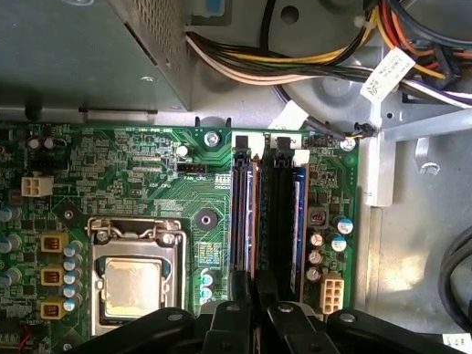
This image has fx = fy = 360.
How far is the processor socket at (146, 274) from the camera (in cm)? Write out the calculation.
True size ≈ 5.0 cm
Edges: (91, 276), (184, 273)
Size in the image = √((184 - 91)² + (276 - 273)²) = 93 px
Depth = focal length × true size / size in the image = 360 × 5.0 / 93 = 19.4 cm
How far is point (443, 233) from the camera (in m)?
0.21
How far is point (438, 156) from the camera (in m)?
0.21
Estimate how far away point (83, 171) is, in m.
0.19
